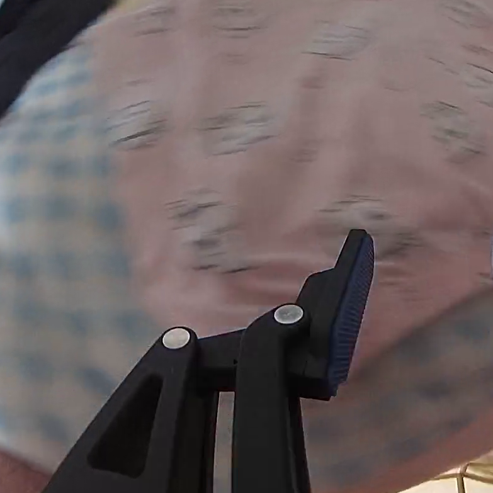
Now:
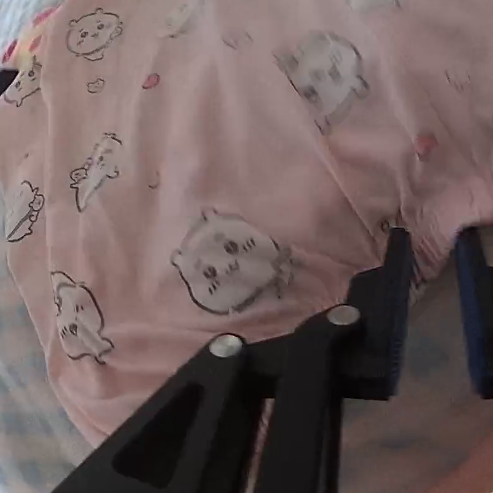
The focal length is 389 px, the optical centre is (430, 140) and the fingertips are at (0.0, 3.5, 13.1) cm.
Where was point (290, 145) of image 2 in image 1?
[423, 168]
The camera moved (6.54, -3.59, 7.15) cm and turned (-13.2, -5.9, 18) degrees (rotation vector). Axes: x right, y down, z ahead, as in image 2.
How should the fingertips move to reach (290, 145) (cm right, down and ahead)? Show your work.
In image 1: (423, 168)
Lens distortion: small
With the camera's turn undone = (423, 168) rotated by (13.2, 5.9, -18) degrees = (458, 74)
Disparity in x = 458 - 290 = 168 px
Pixels from centre = 458 - 430 = 28 px
Depth = (focal length * move right - pixels from centre * move ahead) / disparity = (389 * 6.54 - 28 * 7.15) / 168 = (2544.06 - 200.2) / 168 = 2343.86 / 168 = 14.0 cm
Right of the camera ~ -5.2 cm
Down from the camera ~ 0.2 cm
Offset = (right, down, depth) - fingertips = (-5.2, 0.2, 14.0) - (0.0, 3.5, 13.1) = (-5.2, -3.3, 0.9) cm
Between the fingers? no
